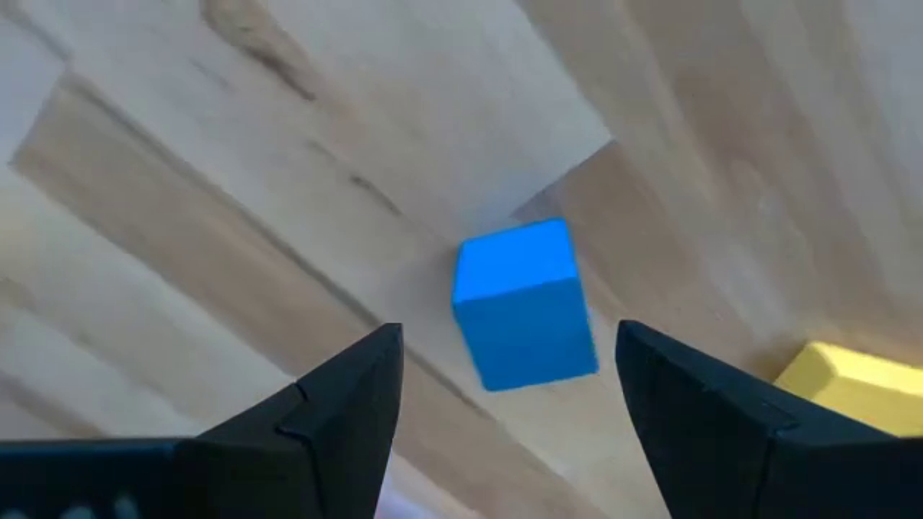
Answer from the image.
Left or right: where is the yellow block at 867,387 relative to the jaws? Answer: right
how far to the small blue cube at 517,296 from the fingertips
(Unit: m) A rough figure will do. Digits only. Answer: 0.01
